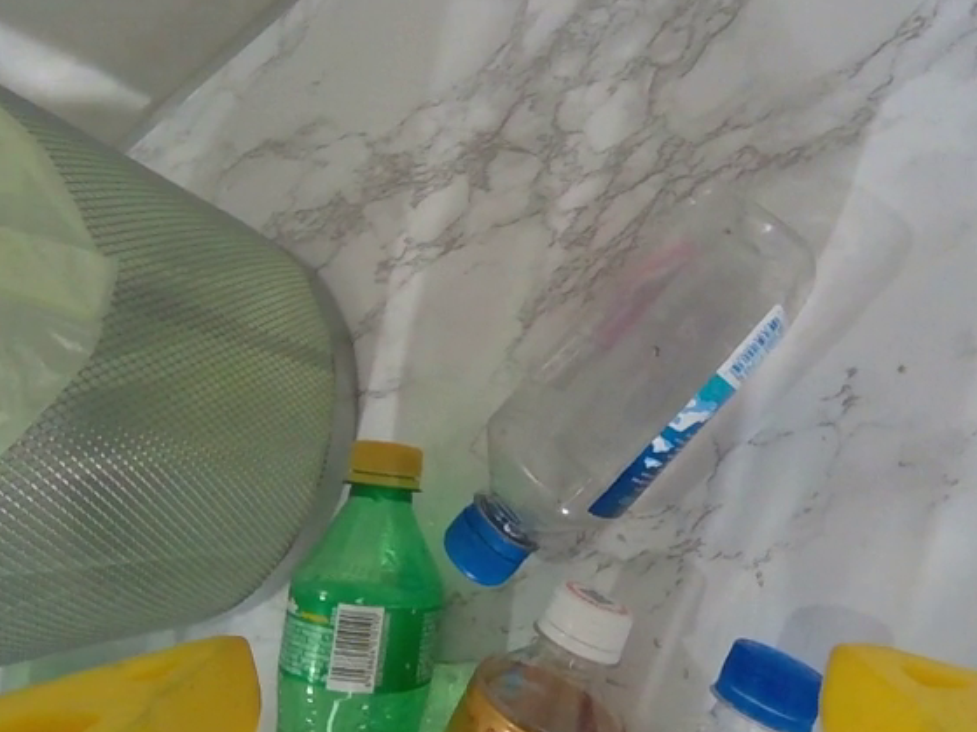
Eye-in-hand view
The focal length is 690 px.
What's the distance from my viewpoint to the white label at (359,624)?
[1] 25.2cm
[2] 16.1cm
1
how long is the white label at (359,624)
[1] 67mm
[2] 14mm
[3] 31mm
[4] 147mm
3
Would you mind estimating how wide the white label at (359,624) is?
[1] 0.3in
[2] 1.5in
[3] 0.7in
3
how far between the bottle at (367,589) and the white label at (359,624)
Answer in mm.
13mm
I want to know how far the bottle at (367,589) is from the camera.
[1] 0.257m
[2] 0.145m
1
